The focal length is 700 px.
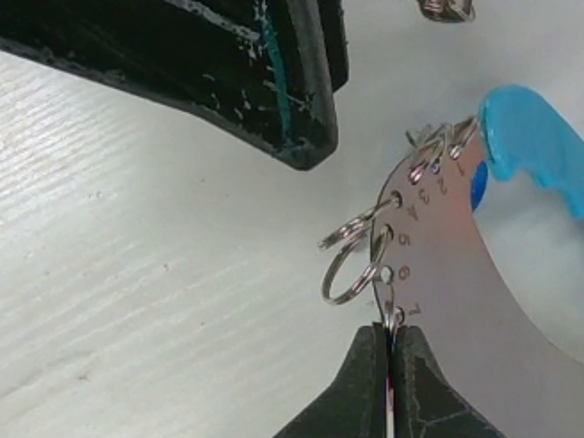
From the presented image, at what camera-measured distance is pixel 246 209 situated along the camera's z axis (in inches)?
9.63

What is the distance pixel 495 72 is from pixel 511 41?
0.013 m

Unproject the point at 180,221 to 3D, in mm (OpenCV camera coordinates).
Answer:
(-36, 1, 243)

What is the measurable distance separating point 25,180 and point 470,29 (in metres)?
0.162

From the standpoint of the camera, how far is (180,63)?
13.7 cm

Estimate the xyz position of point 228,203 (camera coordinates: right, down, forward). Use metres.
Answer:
(-0.021, -0.005, 0.244)

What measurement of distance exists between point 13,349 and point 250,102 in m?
0.141

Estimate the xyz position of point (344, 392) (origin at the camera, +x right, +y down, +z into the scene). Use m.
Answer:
(0.008, 0.026, 0.103)

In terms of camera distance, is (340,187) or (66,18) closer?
(66,18)

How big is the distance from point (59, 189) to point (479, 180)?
13.7 centimetres

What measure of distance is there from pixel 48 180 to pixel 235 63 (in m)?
0.127

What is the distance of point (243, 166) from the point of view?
246mm

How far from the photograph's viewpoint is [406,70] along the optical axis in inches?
9.87

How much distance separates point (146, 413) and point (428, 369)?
150mm

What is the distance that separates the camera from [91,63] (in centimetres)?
13.6

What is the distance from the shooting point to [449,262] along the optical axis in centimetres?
17.0

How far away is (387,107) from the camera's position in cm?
24.9

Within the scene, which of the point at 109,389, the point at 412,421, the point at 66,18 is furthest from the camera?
the point at 109,389

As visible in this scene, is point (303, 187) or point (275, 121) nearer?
point (275, 121)

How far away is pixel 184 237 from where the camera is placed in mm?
243

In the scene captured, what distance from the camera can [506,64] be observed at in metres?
0.253

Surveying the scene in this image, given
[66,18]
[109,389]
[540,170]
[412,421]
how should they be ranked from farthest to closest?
[109,389] > [540,170] > [66,18] > [412,421]
